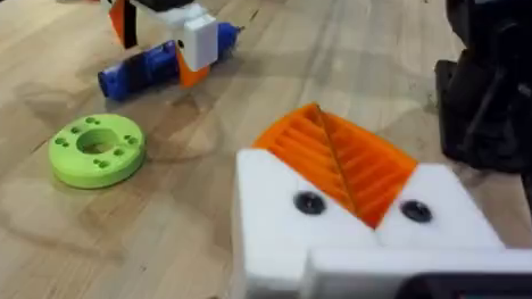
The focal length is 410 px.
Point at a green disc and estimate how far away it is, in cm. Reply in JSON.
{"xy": [98, 146], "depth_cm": 41.2}
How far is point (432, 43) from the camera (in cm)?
61.6
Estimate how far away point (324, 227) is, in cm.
10.6
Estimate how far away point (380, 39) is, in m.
0.626
